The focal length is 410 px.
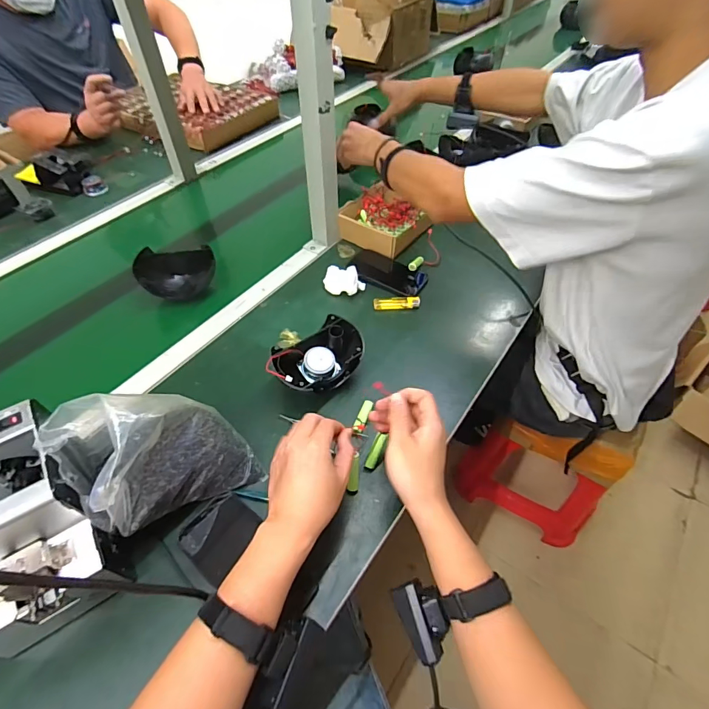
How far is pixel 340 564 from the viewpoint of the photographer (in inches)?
18.12

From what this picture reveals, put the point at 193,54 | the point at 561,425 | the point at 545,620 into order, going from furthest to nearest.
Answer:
the point at 193,54
the point at 545,620
the point at 561,425

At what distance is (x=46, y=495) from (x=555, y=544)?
3.890 ft

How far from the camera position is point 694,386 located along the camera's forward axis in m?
1.392

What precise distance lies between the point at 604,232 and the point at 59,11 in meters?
1.424

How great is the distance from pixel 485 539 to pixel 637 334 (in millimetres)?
761

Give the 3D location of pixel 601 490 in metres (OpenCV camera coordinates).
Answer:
(0.581, 0.320, 0.963)

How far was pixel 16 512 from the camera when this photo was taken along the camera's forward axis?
362mm

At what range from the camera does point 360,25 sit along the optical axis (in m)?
1.387

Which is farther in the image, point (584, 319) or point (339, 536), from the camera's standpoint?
point (584, 319)

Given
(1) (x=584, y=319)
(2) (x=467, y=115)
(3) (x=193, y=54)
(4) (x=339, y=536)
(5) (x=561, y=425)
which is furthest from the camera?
(3) (x=193, y=54)

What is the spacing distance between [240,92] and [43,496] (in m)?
1.215

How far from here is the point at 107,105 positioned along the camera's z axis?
0.971 metres

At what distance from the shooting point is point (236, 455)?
495 mm

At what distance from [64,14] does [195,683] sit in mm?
1518

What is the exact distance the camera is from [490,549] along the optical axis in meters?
1.146

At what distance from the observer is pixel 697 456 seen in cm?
127.6

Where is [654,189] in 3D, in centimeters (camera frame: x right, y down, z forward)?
(33.4, -18.4, 45.5)

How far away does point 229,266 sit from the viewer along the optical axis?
1.074m

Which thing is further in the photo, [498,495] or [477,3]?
[477,3]

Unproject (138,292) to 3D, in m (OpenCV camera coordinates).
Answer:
(-0.402, -0.115, 0.760)

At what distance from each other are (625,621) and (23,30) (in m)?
2.133

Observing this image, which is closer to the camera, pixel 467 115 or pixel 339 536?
pixel 339 536
